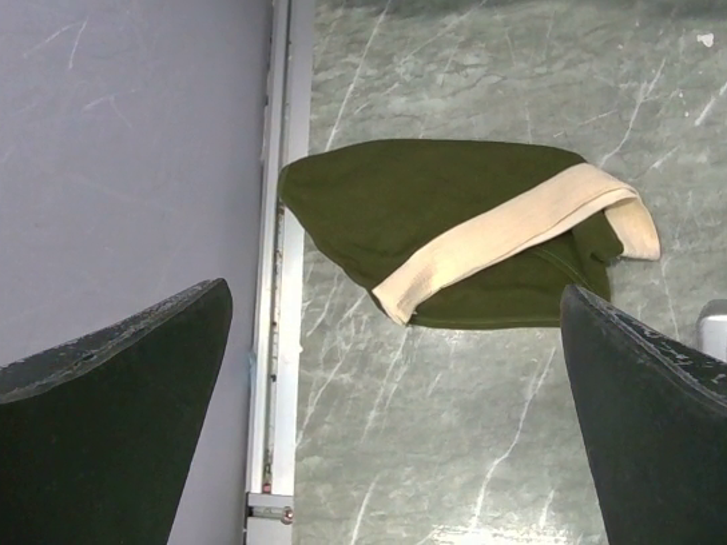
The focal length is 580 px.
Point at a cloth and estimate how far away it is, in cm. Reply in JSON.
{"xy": [463, 227], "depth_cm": 43.4}
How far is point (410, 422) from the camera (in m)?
0.434
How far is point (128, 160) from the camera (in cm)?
37.2
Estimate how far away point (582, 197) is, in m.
0.410
